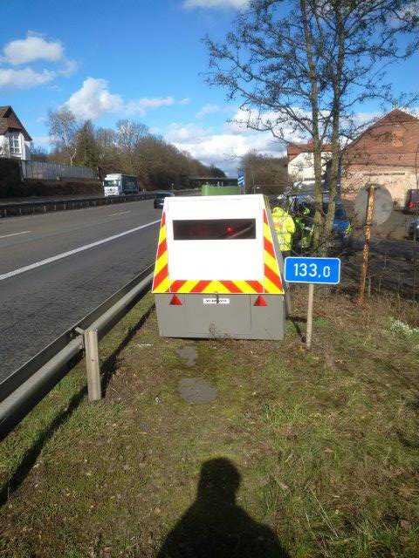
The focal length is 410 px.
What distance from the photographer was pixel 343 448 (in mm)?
3295

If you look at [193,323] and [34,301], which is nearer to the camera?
[193,323]

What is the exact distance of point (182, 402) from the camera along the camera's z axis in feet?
13.5

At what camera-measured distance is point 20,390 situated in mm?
2980

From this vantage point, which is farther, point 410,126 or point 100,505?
point 410,126

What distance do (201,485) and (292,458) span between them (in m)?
0.76

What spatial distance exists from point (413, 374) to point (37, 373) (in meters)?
4.00

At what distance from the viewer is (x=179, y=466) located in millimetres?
3168

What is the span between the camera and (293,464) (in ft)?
10.3

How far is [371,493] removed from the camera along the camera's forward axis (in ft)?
9.29

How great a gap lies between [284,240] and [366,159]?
2398mm

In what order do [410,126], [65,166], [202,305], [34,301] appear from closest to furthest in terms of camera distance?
[202,305], [34,301], [410,126], [65,166]

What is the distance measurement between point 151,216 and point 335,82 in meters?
20.9

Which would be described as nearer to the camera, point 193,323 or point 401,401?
point 401,401

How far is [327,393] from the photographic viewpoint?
4.18 metres

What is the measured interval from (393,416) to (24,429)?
336 cm

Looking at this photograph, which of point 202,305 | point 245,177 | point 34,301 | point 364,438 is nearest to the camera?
point 364,438

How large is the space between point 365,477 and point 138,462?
1718 millimetres

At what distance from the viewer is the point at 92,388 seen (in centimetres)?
402

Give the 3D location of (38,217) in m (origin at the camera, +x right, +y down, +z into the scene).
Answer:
(-11.57, -4.17, 27.62)

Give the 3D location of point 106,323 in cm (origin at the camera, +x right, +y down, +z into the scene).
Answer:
(-118, 50, 463)

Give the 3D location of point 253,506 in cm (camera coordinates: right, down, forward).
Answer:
(30, 154, 275)

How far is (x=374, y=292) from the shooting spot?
350 inches
